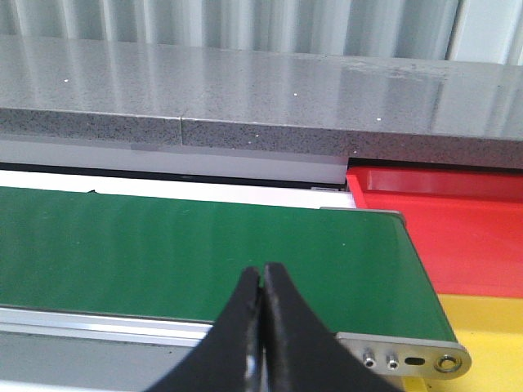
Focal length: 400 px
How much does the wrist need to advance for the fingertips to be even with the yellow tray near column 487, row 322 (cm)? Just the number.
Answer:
17.8
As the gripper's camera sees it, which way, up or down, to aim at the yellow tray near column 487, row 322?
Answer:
down
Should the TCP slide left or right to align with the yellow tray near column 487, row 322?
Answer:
right
